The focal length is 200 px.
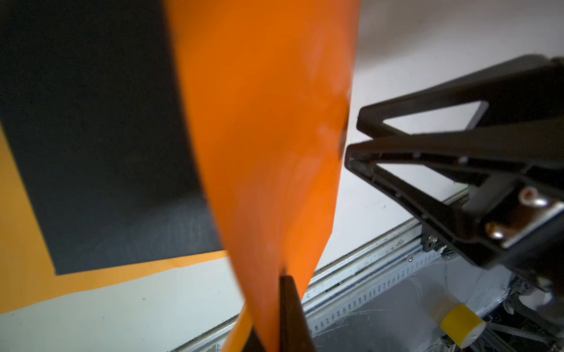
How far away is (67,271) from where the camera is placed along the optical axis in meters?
0.099

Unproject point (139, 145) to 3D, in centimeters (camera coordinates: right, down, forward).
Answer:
(-6.7, -1.3, 9.3)

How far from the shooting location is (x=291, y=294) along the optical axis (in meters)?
0.078

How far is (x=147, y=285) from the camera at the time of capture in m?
0.202

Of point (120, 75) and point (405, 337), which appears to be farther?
point (405, 337)

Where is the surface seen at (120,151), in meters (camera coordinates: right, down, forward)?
(-0.075, -0.010, 0.091)

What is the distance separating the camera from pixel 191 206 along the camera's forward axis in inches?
4.33

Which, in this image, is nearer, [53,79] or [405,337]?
[53,79]

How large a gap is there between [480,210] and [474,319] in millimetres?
660

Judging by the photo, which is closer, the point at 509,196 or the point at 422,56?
the point at 509,196

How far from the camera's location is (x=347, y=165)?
11.4 centimetres

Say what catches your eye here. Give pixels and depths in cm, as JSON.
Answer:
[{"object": "aluminium rail", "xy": [381, 253], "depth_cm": 32.1}, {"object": "black gift box", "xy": [91, 137], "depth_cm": 8.6}]

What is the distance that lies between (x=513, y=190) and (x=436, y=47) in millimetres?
203

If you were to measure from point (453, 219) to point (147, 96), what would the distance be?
0.516 ft

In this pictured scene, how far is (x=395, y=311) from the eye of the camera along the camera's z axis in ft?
1.352

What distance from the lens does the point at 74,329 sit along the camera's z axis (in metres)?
0.193

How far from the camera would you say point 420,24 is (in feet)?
0.641

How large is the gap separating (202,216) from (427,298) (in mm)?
552
